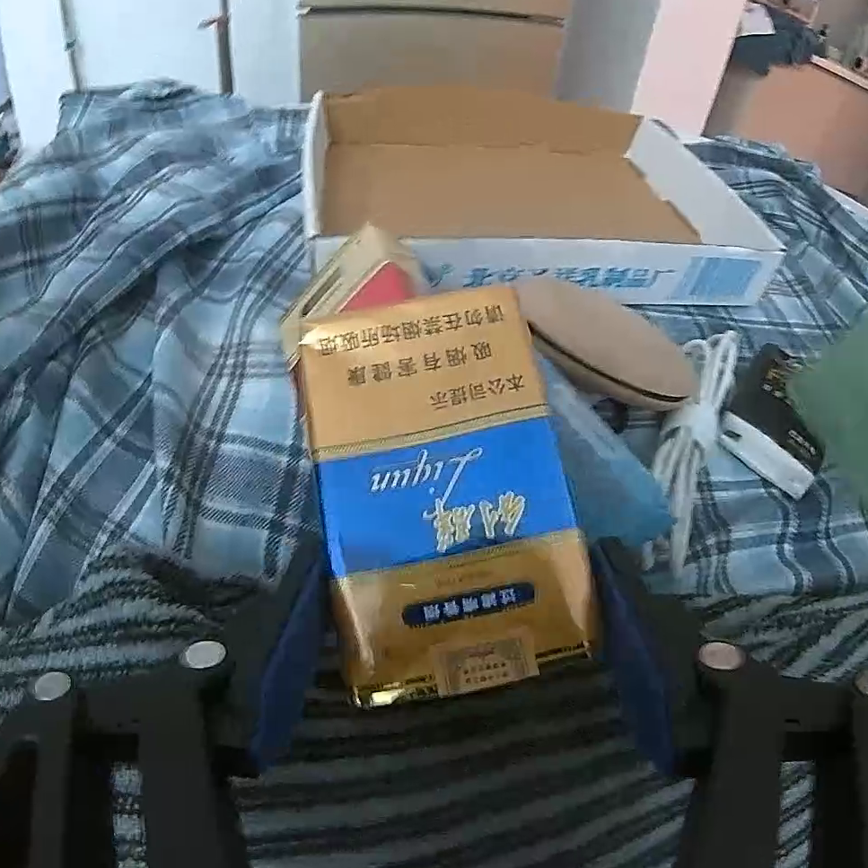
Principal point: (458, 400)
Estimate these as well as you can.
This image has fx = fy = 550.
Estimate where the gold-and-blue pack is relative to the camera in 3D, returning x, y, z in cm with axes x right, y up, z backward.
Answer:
(-0.2, -2.3, -10.8)
